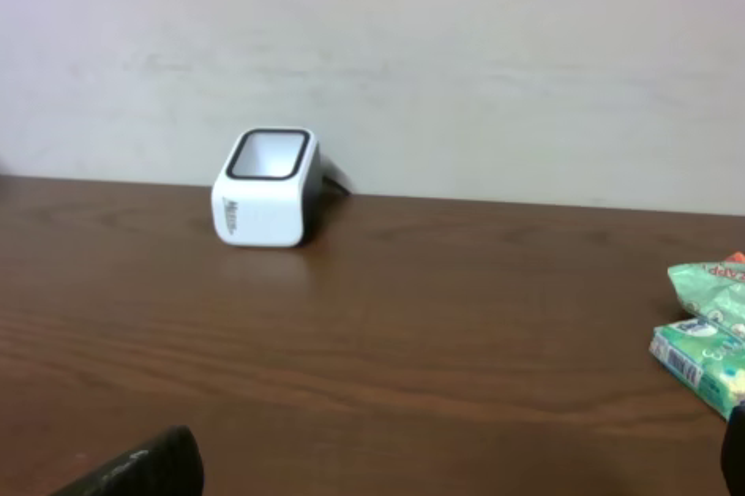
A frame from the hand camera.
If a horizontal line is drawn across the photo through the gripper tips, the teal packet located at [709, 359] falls above it.
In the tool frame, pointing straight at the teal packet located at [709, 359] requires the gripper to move down.
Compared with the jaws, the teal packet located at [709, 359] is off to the right.
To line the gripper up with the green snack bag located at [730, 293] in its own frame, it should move 190 millimetres to the right and 83 millimetres down.
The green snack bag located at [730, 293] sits 319 millimetres from the gripper's fingertips.
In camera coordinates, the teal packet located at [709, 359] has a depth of 334 millimetres.
